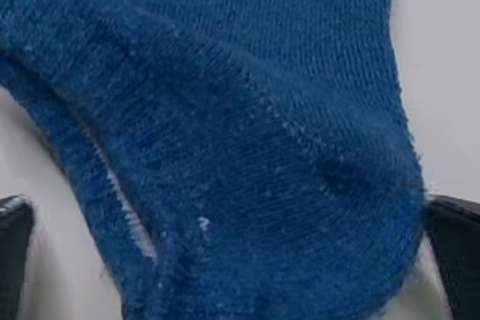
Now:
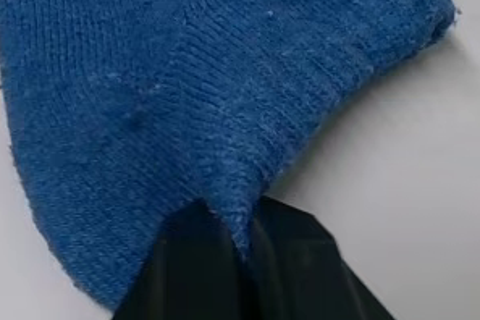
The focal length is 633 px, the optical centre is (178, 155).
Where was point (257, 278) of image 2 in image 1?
on the gripper
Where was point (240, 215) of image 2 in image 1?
moved
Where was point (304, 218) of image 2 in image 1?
on the gripper
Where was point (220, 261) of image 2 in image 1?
on the gripper
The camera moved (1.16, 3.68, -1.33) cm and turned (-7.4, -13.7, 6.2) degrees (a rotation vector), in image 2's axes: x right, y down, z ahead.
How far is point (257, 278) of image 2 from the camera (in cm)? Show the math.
Same point in image 1: it moves with the camera, so can't triangulate
Estimated depth ≈ 7.9 cm
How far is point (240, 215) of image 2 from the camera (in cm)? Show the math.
Same point in image 1: it moved, so can't triangulate
Estimated depth ≈ 8.8 cm
